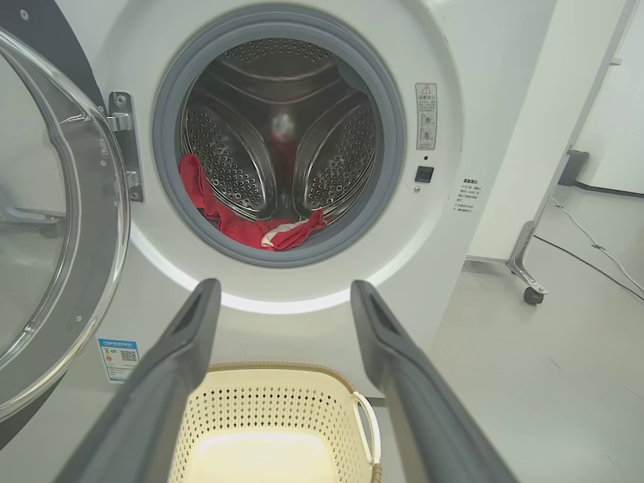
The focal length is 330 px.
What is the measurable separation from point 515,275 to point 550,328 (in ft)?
0.94

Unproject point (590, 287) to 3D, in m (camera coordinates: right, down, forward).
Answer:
(1.007, 0.173, 1.276)

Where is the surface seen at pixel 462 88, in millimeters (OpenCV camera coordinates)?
(161, -176, 393)

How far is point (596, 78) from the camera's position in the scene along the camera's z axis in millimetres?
947

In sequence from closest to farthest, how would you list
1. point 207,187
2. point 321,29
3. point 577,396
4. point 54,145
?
point 54,145 < point 321,29 < point 207,187 < point 577,396

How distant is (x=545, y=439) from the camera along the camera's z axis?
63.8 cm

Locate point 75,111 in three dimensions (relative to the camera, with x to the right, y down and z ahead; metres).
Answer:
(-0.214, -0.115, 0.267)

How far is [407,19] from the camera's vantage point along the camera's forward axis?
0.36 meters

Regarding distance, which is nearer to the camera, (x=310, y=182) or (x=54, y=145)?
(x=54, y=145)

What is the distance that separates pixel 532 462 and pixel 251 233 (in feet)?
2.12

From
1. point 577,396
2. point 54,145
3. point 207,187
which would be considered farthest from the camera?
point 577,396

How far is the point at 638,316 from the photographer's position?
1.17 metres

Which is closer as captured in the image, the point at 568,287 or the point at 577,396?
the point at 577,396

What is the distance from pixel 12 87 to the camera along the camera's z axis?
0.24 metres

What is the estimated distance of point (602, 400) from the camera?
772 millimetres

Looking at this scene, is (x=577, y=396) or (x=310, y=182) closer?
(x=310, y=182)

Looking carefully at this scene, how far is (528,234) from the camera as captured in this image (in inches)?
44.93

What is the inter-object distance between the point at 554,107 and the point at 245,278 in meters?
1.01

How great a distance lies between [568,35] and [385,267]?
894 millimetres

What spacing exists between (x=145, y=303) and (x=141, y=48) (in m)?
0.35

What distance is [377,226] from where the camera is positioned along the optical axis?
476mm

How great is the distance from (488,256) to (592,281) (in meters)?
0.50

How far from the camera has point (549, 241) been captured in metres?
1.63
